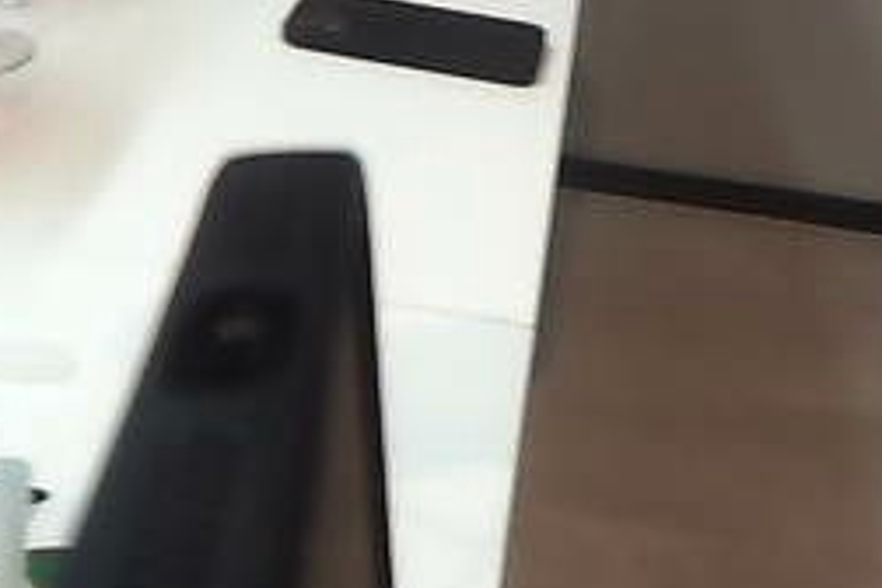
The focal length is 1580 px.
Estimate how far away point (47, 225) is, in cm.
78.0
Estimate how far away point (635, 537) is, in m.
1.83
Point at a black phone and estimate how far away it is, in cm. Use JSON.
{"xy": [358, 26], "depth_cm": 101.8}
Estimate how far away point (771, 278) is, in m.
2.39
